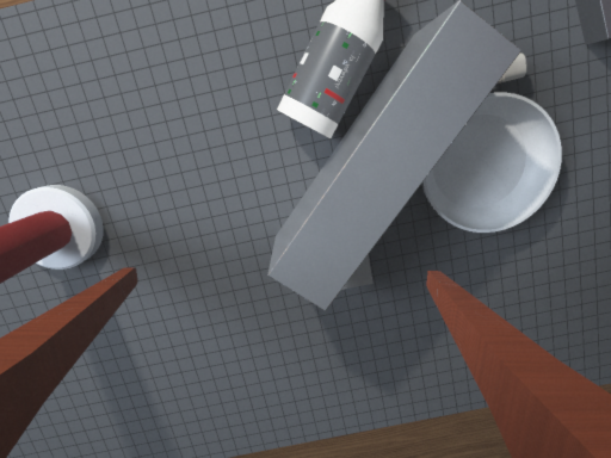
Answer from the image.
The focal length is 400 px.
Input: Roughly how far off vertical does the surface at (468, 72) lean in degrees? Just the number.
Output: 90
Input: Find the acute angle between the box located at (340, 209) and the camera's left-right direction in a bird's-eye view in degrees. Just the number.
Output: 56
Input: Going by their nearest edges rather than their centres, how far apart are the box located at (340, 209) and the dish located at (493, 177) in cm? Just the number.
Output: 0.7
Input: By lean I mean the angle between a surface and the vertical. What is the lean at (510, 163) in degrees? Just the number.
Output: 90
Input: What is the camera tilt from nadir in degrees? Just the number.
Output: 15
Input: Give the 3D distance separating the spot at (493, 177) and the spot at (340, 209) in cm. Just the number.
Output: 21.0
